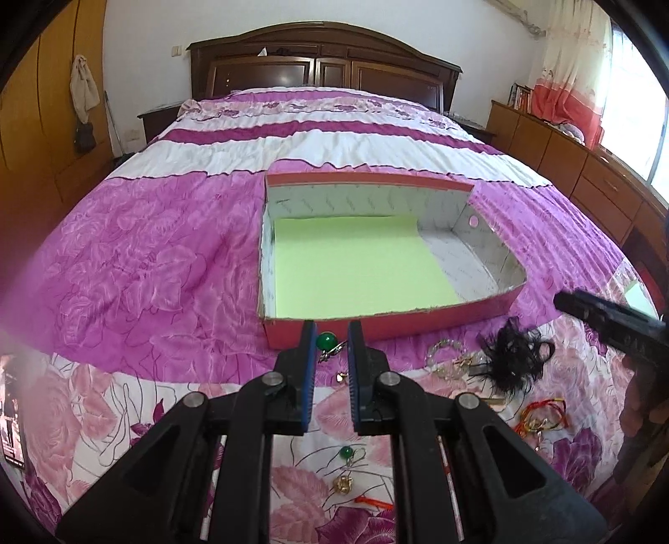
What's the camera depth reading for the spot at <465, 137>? About 103.0 centimetres
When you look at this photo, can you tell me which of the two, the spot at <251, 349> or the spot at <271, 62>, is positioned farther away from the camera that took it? The spot at <271, 62>
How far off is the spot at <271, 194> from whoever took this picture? About 27.6 centimetres
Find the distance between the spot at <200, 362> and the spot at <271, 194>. About 19.0 centimetres
